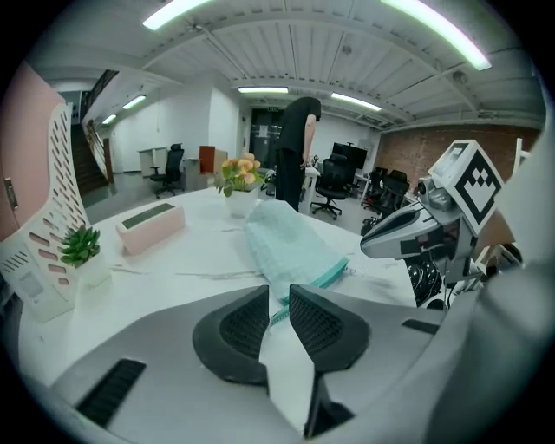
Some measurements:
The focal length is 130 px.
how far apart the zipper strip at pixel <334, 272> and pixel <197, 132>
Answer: About 11.9 ft apart.
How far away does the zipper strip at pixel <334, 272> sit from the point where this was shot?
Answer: Its depth is about 0.6 ft.
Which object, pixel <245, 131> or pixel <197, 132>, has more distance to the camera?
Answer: Pixel <245, 131> is more distant.
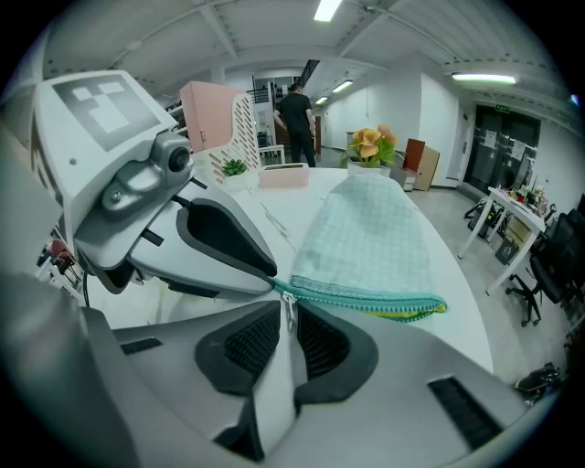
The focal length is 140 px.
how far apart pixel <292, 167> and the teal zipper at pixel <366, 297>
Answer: About 1.1 ft apart.
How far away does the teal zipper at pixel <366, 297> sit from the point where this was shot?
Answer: Its depth is about 0.3 ft.
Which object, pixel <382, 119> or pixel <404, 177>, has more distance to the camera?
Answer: Pixel <382, 119> is more distant.
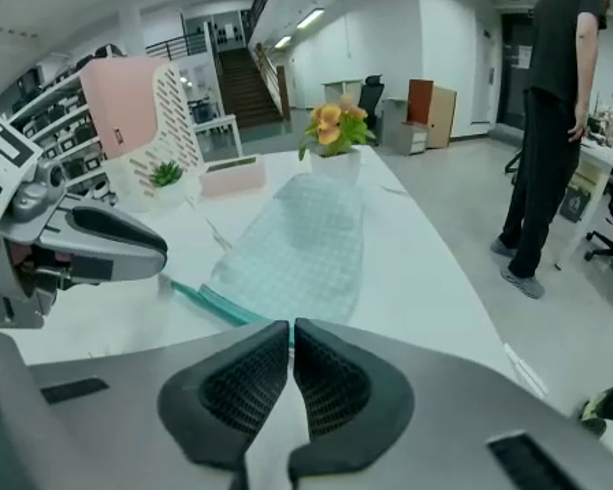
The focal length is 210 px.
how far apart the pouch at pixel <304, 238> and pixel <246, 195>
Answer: About 0.7 ft apart.
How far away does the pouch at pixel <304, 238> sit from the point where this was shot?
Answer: Its depth is about 0.7 ft.
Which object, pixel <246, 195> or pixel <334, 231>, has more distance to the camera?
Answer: Pixel <246, 195> is more distant.
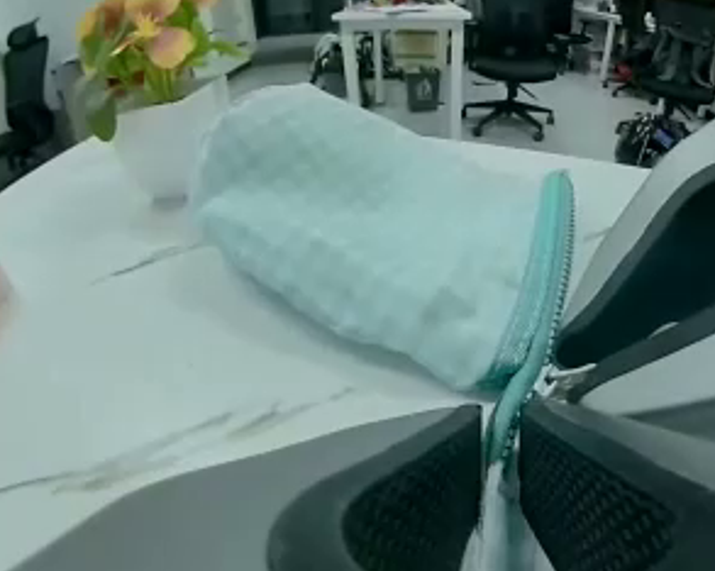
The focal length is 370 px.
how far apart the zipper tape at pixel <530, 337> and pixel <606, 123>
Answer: About 9.4 ft apart.
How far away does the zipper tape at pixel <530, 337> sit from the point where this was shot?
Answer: Its depth is about 0.4 ft.
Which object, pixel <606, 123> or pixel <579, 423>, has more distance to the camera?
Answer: Pixel <606, 123> is more distant.
